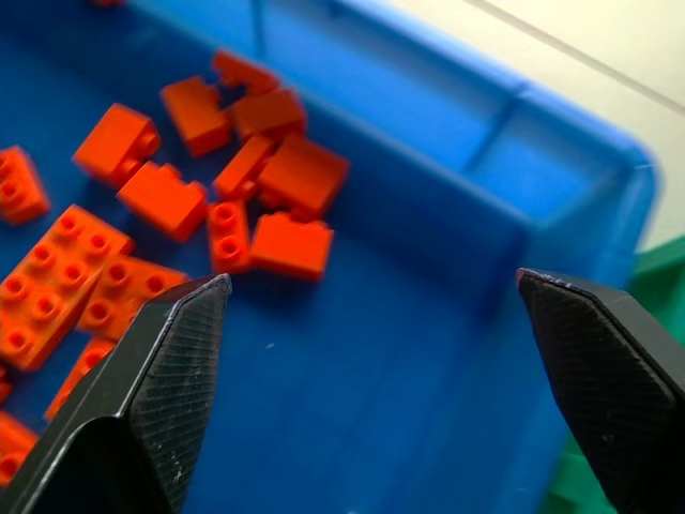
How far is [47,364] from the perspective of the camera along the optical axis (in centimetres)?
16.2

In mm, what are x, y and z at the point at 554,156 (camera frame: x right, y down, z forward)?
(86, -40, 166)

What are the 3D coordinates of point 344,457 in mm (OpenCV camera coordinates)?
(3, 76, 159)

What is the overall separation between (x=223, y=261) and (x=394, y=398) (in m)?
0.088

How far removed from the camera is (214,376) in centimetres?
8.9

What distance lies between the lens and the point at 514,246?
0.194m

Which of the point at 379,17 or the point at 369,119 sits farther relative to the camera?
the point at 369,119

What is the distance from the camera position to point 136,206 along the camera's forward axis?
0.173 meters

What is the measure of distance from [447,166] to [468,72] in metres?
0.051

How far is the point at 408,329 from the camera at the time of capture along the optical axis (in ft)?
0.582

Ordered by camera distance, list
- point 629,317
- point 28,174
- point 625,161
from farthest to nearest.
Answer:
point 28,174 > point 625,161 > point 629,317

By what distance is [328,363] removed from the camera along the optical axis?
6.67 inches

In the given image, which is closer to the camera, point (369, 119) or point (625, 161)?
point (625, 161)

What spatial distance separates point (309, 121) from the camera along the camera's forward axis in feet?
0.672

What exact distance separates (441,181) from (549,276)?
0.120 metres

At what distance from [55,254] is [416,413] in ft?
0.518

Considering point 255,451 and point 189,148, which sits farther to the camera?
point 189,148

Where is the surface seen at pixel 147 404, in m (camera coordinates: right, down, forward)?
(-0.027, 0.021, 0.060)

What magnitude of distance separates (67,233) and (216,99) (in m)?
0.089

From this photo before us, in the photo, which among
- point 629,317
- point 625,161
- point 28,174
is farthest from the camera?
point 28,174

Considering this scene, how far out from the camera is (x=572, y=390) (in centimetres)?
8.0

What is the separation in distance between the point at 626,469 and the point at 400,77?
15.3 centimetres

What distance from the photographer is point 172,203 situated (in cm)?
17.6
